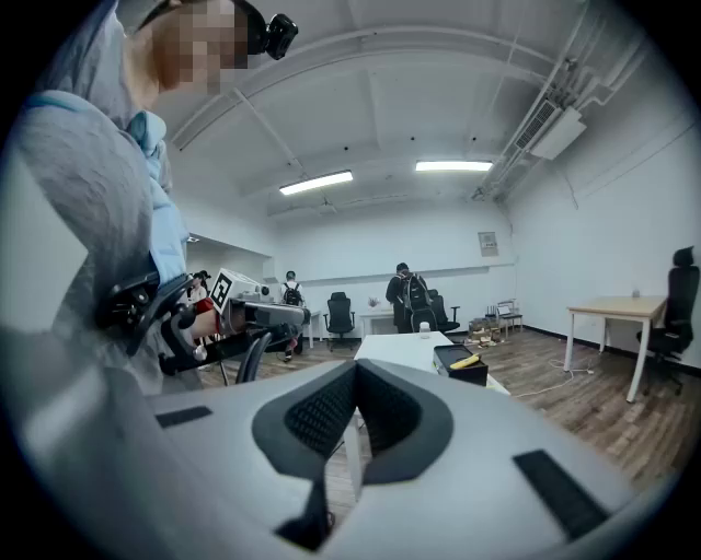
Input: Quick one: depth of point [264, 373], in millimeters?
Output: Estimated at 2081 millimeters.
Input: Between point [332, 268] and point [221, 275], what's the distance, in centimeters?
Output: Around 340.6 centimeters.
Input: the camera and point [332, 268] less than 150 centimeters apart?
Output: no
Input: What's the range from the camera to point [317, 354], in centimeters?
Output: Close to 279.5 centimeters.
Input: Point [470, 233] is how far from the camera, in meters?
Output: It's roughly 3.004 meters from the lens.
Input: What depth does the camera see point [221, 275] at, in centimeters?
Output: 24.7 centimeters or so.
